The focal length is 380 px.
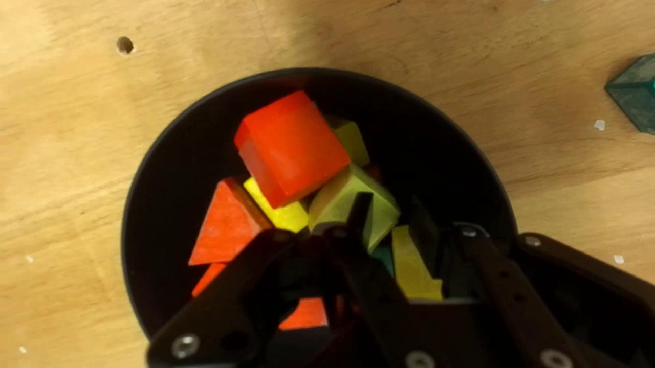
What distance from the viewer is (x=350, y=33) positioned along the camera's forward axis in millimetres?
201

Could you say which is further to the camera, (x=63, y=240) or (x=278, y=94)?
(x=63, y=240)

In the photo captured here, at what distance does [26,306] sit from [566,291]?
32.4cm

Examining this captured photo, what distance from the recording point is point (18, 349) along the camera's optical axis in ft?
0.890

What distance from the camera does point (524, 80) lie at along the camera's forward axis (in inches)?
7.74

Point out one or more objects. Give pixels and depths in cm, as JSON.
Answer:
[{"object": "bright yellow block", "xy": [286, 217], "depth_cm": 17.4}, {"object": "black bowl", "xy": [159, 230], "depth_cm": 18.3}, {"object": "green block", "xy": [634, 94], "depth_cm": 17.6}, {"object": "yellow-green block", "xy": [341, 197], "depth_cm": 15.5}]

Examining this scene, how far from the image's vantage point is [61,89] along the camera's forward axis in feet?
0.736

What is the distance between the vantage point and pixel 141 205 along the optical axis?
16.9 centimetres

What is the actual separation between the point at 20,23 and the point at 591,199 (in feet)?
1.111

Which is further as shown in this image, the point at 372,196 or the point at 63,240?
the point at 63,240

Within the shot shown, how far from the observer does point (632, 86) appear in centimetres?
17.3

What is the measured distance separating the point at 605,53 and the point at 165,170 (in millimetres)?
223

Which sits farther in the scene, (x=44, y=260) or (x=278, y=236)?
(x=44, y=260)

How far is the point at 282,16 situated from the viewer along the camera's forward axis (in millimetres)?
202

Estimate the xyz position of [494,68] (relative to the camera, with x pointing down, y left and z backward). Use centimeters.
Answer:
(-6.2, -8.6, -19.7)

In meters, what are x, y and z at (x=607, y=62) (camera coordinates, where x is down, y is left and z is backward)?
(-0.063, -0.141, -0.190)

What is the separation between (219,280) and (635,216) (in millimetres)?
223

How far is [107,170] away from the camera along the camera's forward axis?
0.233 metres
